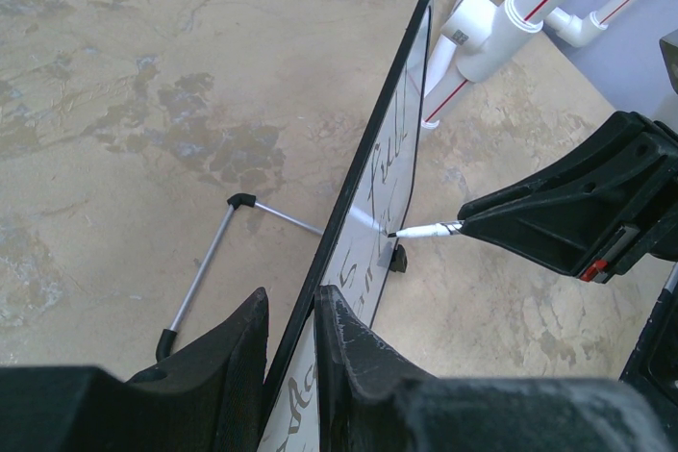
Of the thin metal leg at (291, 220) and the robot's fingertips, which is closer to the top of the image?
the thin metal leg at (291, 220)
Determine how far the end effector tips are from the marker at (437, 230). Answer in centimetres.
17.9
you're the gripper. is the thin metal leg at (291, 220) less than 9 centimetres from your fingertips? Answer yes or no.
no
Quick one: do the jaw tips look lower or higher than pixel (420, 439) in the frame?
higher
